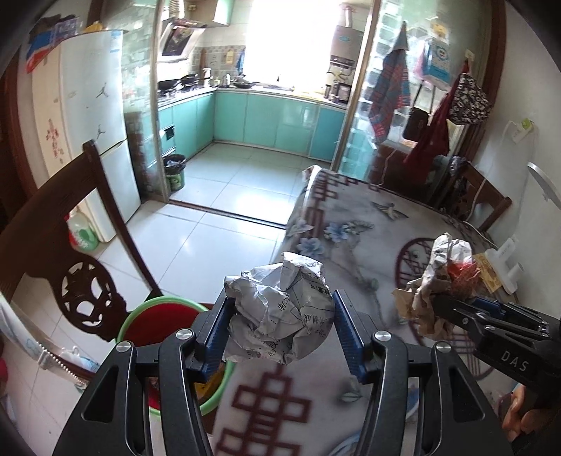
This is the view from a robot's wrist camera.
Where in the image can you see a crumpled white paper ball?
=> 280,312
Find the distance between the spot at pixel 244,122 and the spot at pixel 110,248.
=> 2.10 m
